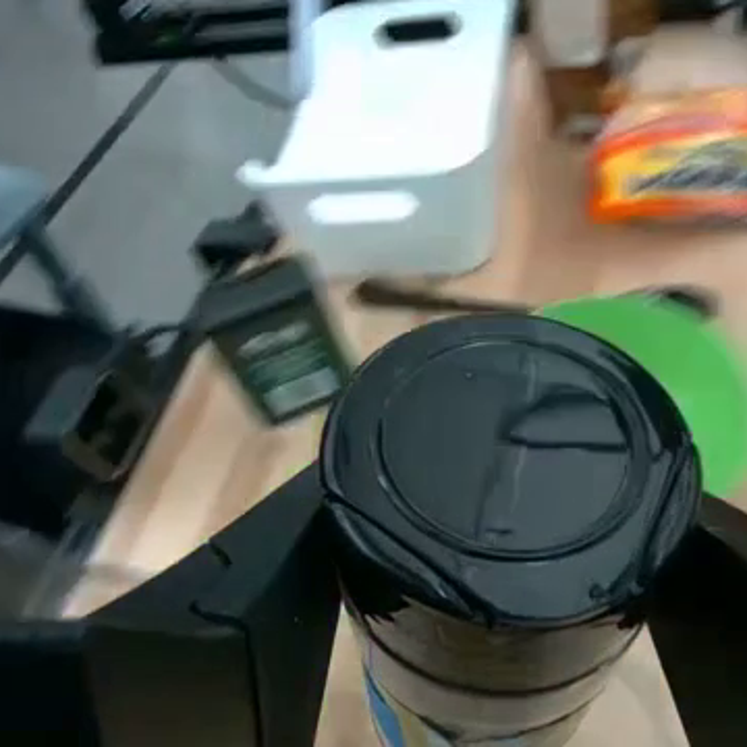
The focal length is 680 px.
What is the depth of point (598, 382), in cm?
9.0
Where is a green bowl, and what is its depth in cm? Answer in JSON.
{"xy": [673, 343], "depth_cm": 31.0}
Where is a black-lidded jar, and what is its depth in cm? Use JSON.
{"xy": [513, 463], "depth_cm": 8.3}
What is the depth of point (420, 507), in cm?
8.0
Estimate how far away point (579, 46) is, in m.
0.432
